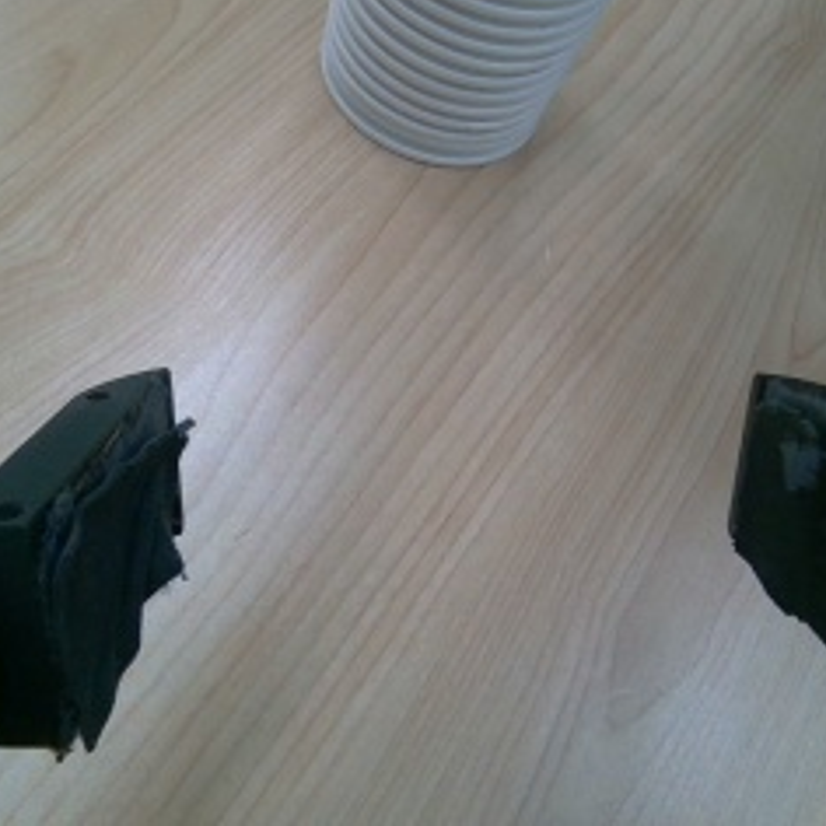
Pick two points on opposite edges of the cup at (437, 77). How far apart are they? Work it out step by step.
Actual span ≈ 6.9 cm
Endpoints: (327, 77), (565, 77)
Span in the image = 565 - 327 = 238 px
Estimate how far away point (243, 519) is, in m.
0.175
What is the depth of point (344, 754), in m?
0.160
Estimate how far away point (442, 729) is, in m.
0.166
